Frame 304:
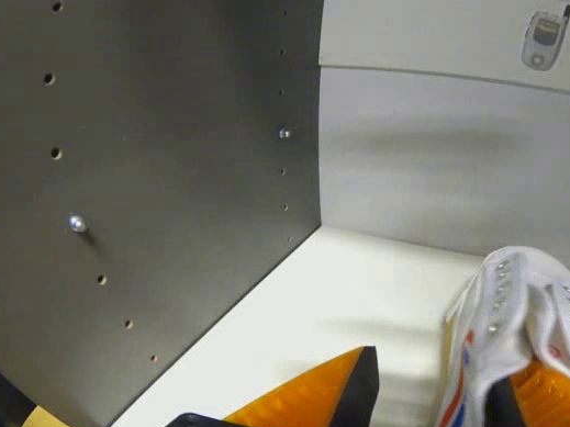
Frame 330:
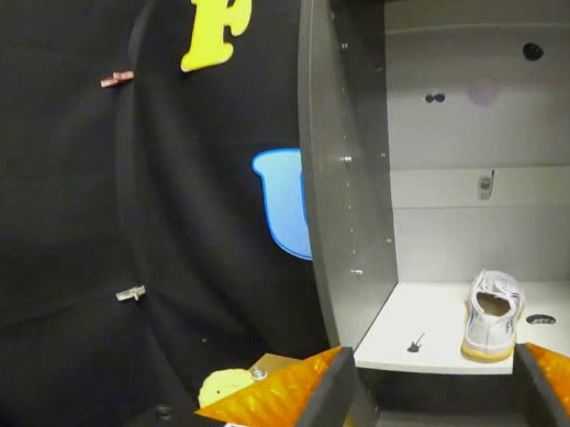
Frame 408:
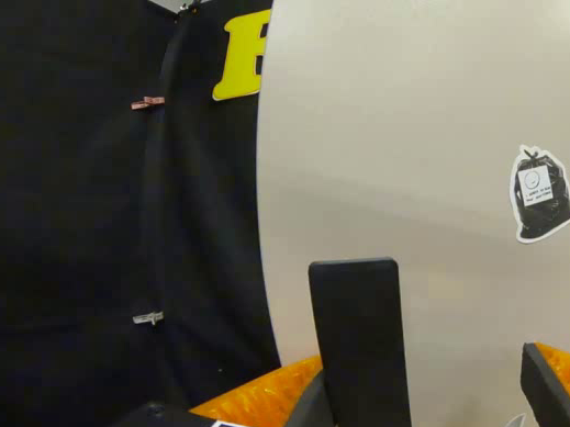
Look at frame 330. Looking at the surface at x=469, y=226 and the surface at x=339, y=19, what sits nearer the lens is the surface at x=339, y=19.
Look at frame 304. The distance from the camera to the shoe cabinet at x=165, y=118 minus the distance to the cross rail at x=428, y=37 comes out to -43 mm.
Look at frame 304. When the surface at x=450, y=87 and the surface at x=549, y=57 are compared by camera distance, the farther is the surface at x=450, y=87.
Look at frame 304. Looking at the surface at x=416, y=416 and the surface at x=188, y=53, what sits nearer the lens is the surface at x=416, y=416.
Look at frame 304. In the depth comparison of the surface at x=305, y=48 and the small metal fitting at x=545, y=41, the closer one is the small metal fitting at x=545, y=41.
